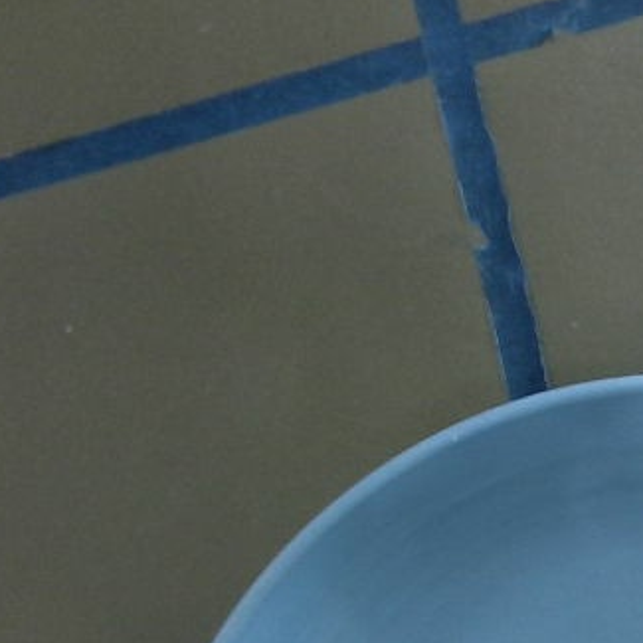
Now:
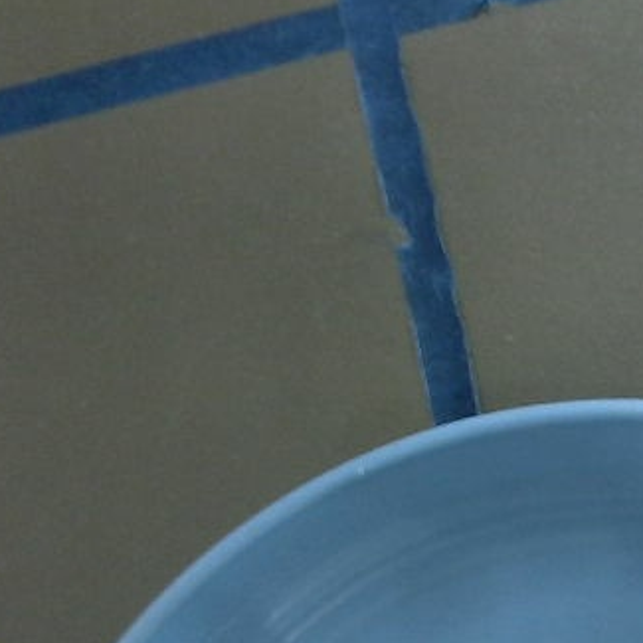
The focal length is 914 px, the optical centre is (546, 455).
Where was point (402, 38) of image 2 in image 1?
[477, 65]
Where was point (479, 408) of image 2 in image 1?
[550, 386]
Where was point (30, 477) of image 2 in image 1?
[163, 453]
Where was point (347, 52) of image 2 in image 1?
[429, 79]
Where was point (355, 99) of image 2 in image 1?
[436, 120]
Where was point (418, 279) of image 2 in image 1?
[494, 276]
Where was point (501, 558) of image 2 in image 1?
[571, 515]
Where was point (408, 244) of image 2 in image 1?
[485, 245]
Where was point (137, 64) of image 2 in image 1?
[248, 95]
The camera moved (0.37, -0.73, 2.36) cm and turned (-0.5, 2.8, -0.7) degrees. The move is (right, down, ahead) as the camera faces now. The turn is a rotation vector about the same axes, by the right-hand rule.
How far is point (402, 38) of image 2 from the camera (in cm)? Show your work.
In image 1: (477, 65)
Lens distortion: small
With the camera's turn undone = (477, 65) rotated by (0.5, -2.8, 0.7) degrees = (436, 53)
Shift in x = 436 - 402 = 34 px
Pixels from centre = 436 - 546 = -110 px
Depth = (focal length · move right - pixels from centre · move ahead) / shift = (914 · 0.37 - (-110) · 2.36) / 34 = (338.18 - (-259.6)) / 34 = 597.78 / 34 = 17.6 cm
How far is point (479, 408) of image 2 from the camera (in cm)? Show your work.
In image 1: (550, 386)
Lens distortion: small
With the camera's turn undone = (550, 386) rotated by (0.5, -2.8, 0.7) degrees = (506, 378)
Shift in y = 378 - 408 = -30 px
Pixels from centre = 378 - 455 = -77 px
Depth = (focal length · move down - pixels from centre · move ahead) / shift = (914 · (-0.73) - (-77) · 2.36) / (-30) = (-667.22 - (-181.72)) / (-30) = -485.5 / (-30) = 16.2 cm
